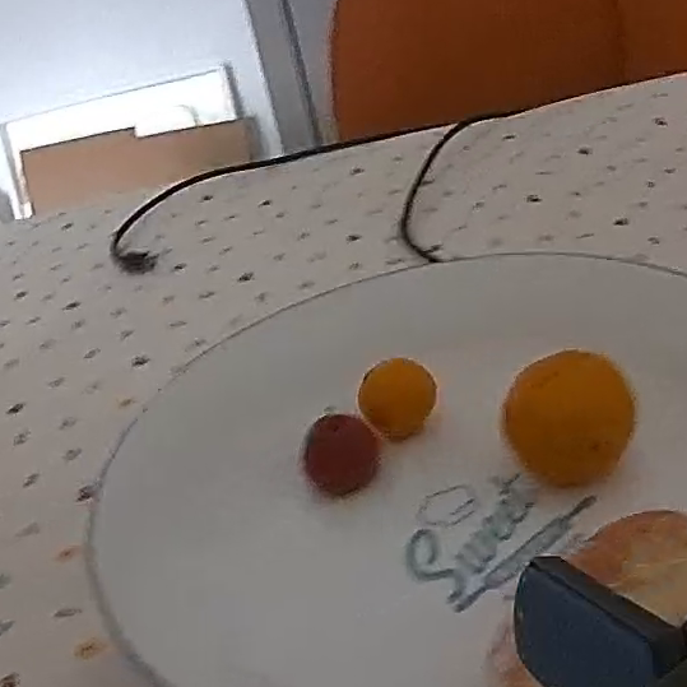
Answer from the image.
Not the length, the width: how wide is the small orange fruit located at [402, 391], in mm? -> Maybe 25 millimeters.
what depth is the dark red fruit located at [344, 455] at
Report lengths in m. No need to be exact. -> 0.29 meters, roughly.
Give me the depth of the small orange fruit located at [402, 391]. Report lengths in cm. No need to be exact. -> The camera is 30 centimeters from the small orange fruit located at [402, 391].
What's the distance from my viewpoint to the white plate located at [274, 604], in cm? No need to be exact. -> Close to 26 centimeters.
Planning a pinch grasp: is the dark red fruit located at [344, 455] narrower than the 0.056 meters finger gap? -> Yes
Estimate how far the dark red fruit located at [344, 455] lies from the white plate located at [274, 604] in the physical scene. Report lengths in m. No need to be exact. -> They're about 0.05 meters apart.
